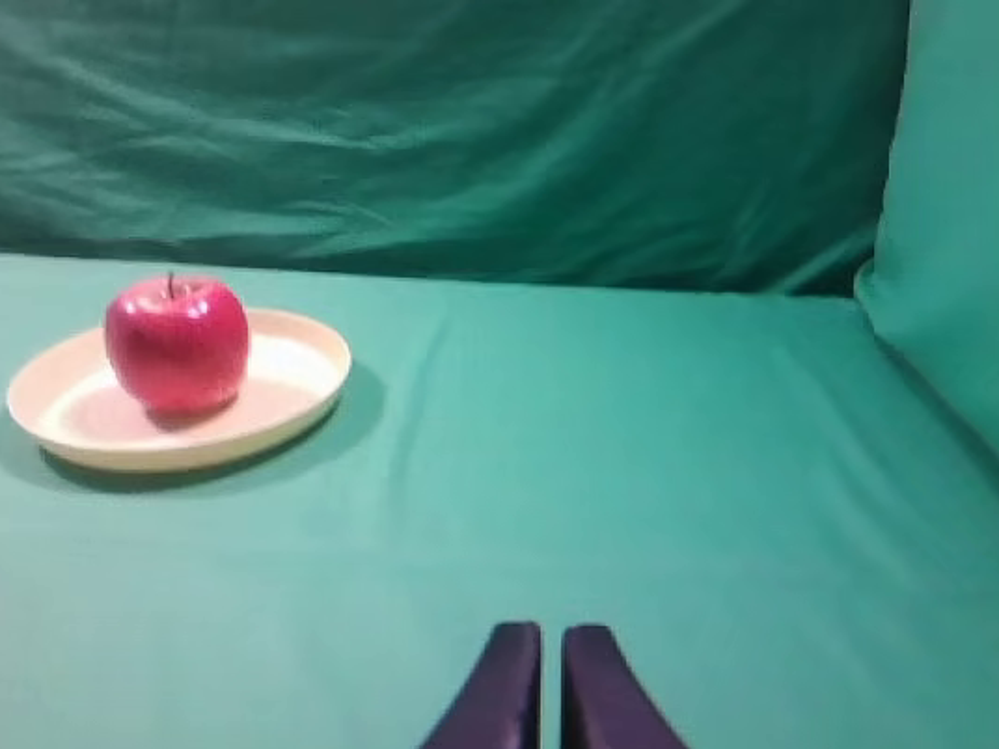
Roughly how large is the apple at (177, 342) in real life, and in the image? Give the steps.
Actual size ≈ 7.8 cm
Endpoints: (177, 276), (177, 414)
Apparent size = 414 − 276 = 138 px
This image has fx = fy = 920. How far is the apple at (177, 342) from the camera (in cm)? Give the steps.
Distance = focal length × actual size ÷ apparent size = 920 × 7.8 ÷ 138 = 52.0 cm
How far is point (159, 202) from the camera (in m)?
0.764
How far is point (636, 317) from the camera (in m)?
0.669
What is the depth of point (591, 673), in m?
0.101
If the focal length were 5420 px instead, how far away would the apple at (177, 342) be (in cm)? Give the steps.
Distance = focal length × actual size ÷ apparent size = 5420 × 7.8 ÷ 138 = 306.3 cm
